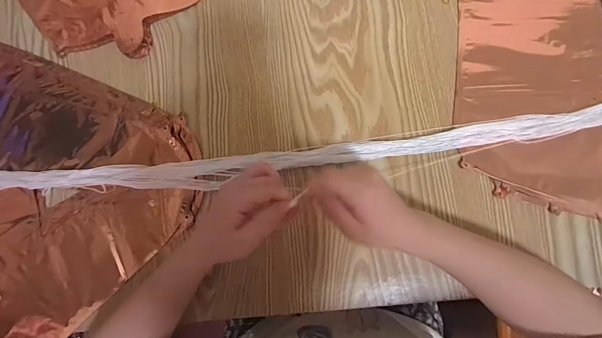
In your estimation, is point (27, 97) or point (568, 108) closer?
point (568, 108)

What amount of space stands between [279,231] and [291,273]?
0.160 ft

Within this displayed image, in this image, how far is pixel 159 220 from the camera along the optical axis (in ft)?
1.258

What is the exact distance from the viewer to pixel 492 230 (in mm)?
364

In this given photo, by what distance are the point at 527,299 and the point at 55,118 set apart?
1.860 feet

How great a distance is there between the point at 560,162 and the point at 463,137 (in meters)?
0.109

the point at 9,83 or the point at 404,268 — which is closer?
the point at 404,268

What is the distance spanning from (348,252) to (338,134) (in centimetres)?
13.7

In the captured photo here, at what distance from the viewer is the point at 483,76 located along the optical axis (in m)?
0.376

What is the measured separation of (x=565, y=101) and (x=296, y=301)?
38.1 centimetres

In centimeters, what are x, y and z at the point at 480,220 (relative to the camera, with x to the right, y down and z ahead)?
(20.2, 5.8, 36.5)

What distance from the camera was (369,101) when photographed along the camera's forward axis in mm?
382

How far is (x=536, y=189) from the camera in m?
0.360

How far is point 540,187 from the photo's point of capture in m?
0.360

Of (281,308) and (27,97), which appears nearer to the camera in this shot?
(281,308)

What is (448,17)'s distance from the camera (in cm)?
38.3

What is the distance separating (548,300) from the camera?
12.50 inches

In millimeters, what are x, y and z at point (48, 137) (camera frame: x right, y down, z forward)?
(-322, -41, 404)

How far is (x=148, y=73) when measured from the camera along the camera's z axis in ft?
1.326

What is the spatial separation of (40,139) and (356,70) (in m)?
0.410

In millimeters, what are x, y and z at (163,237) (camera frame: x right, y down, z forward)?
(-162, 80, 379)
